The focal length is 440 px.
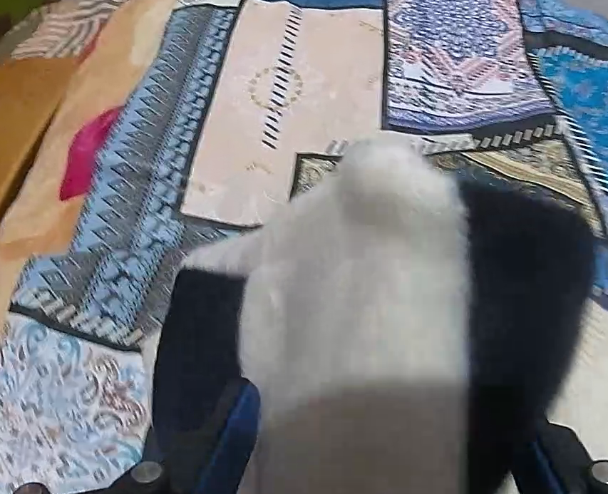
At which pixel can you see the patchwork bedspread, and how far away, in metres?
(306, 115), 0.402 metres

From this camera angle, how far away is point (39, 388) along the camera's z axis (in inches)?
8.76

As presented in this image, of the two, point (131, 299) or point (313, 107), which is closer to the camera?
point (131, 299)

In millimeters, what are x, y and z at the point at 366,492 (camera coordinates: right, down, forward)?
(13, 58, 92)

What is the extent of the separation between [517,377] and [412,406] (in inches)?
1.04

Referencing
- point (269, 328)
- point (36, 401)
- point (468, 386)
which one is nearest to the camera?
point (468, 386)

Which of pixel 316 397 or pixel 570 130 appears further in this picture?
pixel 570 130

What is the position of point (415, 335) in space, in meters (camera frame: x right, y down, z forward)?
(0.026, 0.021, 0.098)

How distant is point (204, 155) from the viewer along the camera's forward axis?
1.220 feet

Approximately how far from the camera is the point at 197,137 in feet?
1.239

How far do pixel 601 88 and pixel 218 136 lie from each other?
42.1 centimetres

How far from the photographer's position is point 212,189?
1.180ft

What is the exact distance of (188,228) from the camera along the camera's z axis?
13.38 inches

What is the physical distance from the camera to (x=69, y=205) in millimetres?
339

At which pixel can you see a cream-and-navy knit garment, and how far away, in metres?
[377, 386], 0.097 metres

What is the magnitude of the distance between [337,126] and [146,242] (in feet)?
0.647

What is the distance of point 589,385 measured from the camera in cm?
16.5

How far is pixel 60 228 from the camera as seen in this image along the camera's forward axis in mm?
327

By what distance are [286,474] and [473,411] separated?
5.0 cm
